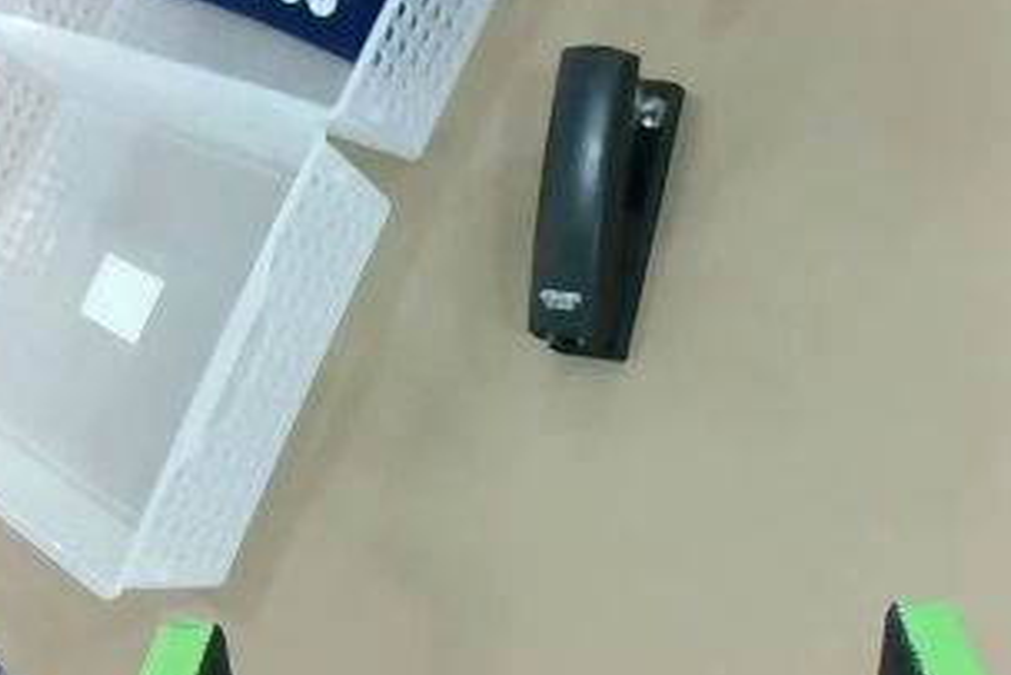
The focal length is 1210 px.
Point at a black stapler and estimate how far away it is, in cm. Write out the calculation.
Position in the image: (603, 197)
Edges: (576, 352), (626, 51)
Span in the image = sqrt((626 - 576)^2 + (352 - 51)^2) = 305 px
Real span ≈ 11.5 cm
Distance from the camera = focal length * real span / span in the image = 1210 * 11.5 / 305 = 45.6 cm
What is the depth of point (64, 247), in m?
0.633
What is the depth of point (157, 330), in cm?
58.5
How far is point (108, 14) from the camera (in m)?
0.676
